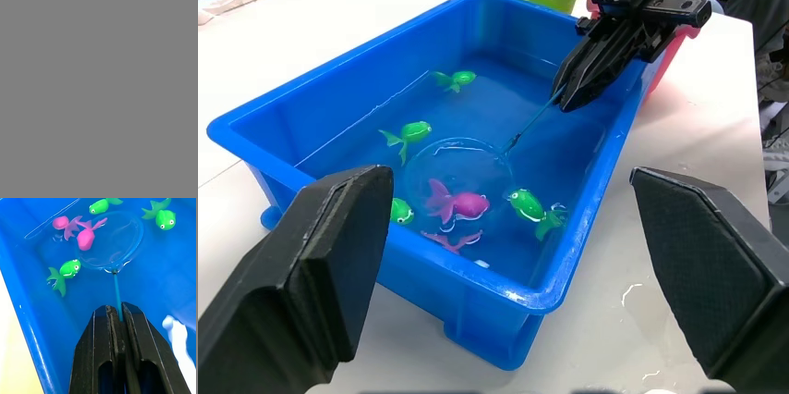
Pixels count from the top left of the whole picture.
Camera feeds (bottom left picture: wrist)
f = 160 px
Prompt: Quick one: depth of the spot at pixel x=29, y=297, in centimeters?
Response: 11.5 centimeters.

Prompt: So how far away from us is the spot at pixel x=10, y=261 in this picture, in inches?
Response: It's 5.0 inches away.

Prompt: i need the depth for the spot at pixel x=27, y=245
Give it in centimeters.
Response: Roughly 18.8 centimeters.

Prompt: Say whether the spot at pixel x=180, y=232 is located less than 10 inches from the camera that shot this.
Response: Yes

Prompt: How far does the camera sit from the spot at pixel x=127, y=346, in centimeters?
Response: 6.4 centimeters, roughly.

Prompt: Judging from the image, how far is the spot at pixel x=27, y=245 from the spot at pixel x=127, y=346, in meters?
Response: ~0.174 meters

